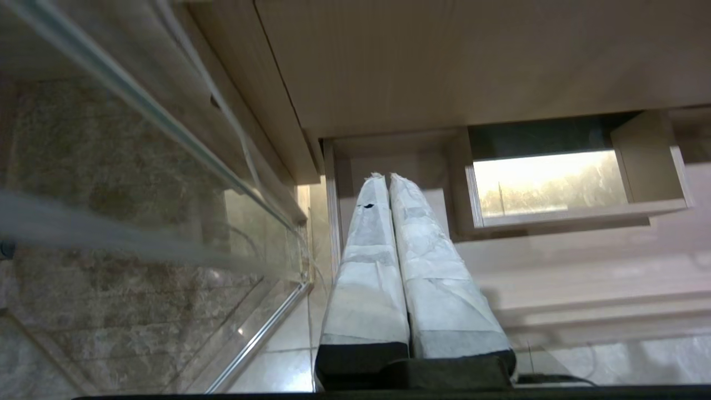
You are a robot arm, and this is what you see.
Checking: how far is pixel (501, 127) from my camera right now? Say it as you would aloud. thirty-four inches
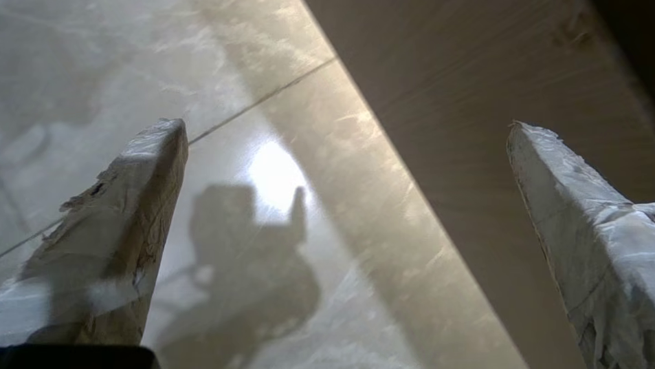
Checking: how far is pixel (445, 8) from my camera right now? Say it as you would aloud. eight inches
